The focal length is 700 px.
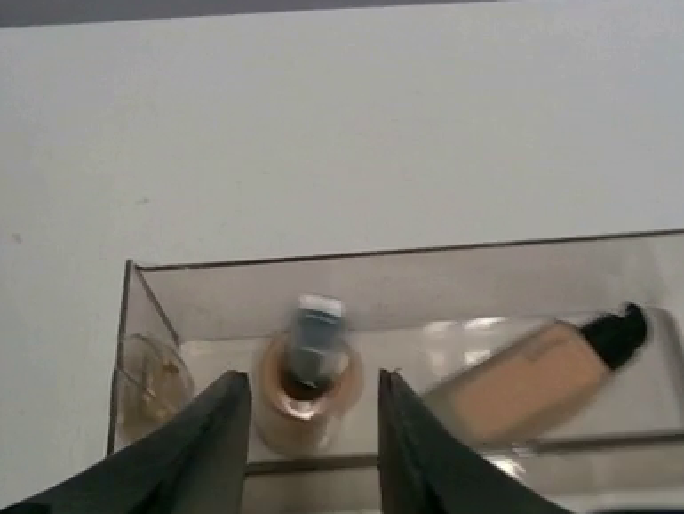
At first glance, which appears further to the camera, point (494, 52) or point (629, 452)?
point (494, 52)

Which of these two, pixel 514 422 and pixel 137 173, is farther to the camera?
pixel 137 173

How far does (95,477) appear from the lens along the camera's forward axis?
0.09m

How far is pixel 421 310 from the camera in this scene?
0.30 meters

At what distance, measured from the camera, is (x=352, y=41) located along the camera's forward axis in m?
0.40

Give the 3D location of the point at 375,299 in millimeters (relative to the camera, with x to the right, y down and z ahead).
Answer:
(15, 19, 307)

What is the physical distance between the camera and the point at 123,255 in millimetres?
327

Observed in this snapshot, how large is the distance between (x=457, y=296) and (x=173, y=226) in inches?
5.41

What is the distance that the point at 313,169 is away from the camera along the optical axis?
34.9 cm

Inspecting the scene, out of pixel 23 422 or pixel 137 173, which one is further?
pixel 137 173

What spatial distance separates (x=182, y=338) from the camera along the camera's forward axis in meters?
0.28

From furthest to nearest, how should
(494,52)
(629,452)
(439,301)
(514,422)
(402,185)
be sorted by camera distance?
(494,52) > (402,185) > (439,301) > (629,452) > (514,422)

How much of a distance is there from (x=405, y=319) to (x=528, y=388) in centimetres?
7.0

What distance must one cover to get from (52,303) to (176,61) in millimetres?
156

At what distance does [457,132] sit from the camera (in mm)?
359

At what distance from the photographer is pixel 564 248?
319mm

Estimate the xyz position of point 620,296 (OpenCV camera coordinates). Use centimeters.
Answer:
(12.3, 1.7, 30.5)

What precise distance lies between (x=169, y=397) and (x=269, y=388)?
1.55 inches

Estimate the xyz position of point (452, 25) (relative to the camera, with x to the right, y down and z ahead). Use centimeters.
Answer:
(6.2, -12.9, 40.2)

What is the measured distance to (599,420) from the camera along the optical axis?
0.900 feet

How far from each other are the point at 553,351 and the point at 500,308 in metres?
0.05

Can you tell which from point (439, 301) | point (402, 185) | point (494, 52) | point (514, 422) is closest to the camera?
point (514, 422)

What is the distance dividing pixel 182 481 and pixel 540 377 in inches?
7.44
